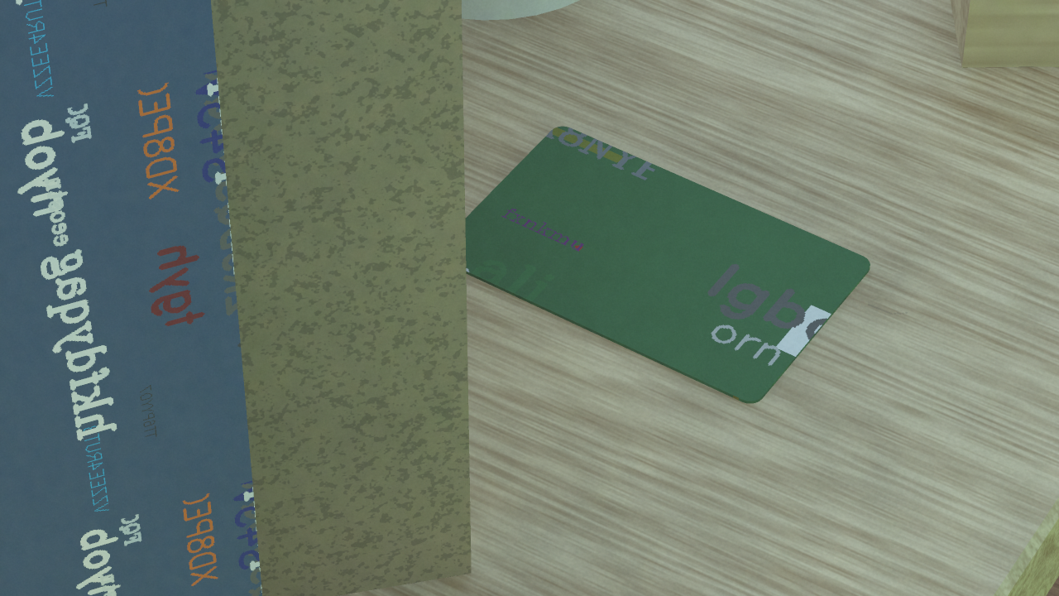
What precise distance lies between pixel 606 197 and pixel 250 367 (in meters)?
0.158

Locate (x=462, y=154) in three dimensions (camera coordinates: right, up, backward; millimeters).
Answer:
(-12, 26, -599)

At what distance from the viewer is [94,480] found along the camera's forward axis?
1.678 feet

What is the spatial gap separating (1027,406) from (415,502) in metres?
0.143

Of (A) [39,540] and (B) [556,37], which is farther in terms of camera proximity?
(B) [556,37]

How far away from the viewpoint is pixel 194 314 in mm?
496

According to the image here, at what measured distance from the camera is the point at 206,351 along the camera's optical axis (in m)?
0.502

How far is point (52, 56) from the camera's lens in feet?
1.481

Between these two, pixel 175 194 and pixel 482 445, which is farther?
pixel 482 445

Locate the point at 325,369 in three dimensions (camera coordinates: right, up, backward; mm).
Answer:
(-39, -14, -631)

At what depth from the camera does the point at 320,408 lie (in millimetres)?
638

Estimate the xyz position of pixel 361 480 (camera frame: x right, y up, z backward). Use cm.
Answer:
(-3.3, -3.6, -65.5)

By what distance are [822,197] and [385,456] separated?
0.158m

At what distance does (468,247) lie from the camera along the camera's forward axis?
0.750m

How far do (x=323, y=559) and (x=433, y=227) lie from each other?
3.62 inches

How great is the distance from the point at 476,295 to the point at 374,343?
114 millimetres

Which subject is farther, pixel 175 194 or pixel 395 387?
pixel 395 387

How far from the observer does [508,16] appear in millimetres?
808

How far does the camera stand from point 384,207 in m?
0.604

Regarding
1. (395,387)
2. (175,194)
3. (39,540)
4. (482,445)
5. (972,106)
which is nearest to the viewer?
(175,194)

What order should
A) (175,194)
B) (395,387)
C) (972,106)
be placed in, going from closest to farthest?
(175,194) → (395,387) → (972,106)

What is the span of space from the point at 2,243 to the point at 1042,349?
1.051 feet

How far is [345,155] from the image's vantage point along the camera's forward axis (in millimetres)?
593
